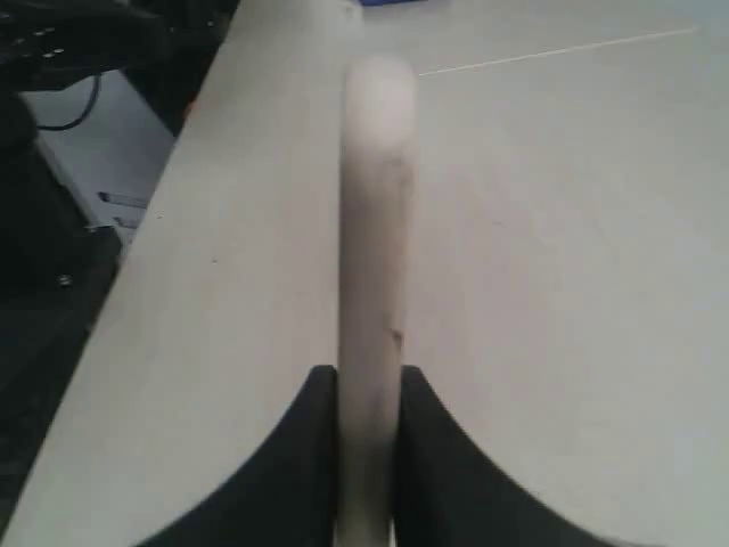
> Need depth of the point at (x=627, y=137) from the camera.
55.2 centimetres
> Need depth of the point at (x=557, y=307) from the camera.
39.7 centimetres
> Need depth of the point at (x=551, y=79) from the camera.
67.6 centimetres
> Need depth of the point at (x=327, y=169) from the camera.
59.8 centimetres
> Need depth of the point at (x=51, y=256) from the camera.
46.1 centimetres
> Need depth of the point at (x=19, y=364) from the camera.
41.3 centimetres
